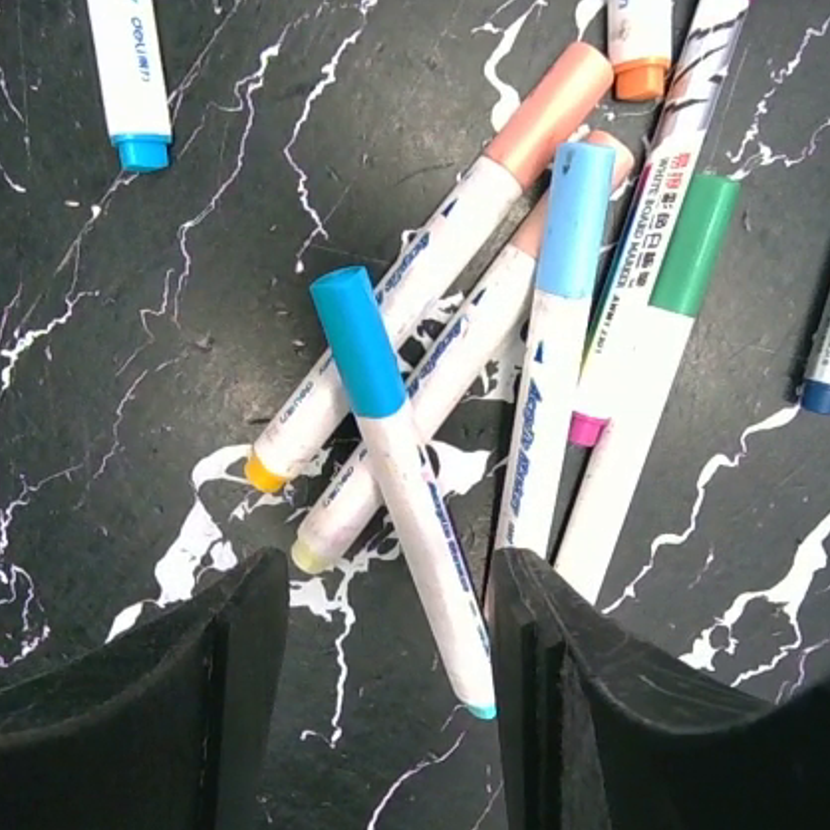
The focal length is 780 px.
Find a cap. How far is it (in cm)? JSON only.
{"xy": [568, 92], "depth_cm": 16.3}
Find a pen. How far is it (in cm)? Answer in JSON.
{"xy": [346, 306], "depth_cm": 15.7}
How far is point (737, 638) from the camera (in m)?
0.21
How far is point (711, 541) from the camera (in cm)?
20.4
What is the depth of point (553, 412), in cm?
17.5
